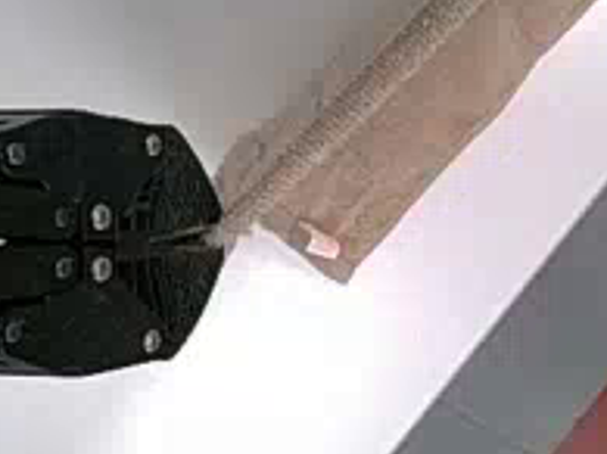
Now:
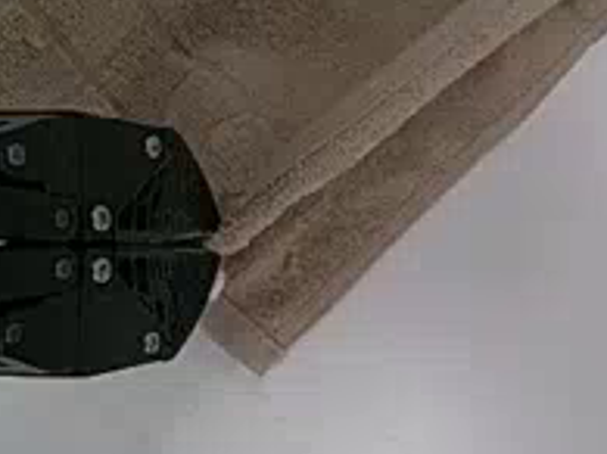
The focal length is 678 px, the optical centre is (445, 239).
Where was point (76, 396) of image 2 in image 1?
hidden
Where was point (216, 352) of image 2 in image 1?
hidden
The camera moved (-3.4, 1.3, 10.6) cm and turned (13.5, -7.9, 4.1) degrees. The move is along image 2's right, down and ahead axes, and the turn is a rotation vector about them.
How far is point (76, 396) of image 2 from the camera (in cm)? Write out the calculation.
Same point in image 1: hidden, so can't triangulate
Depth by eye ≈ 24.8 cm
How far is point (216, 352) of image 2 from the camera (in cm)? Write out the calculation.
Same point in image 1: hidden, so can't triangulate
Depth by eye ≈ 26.9 cm
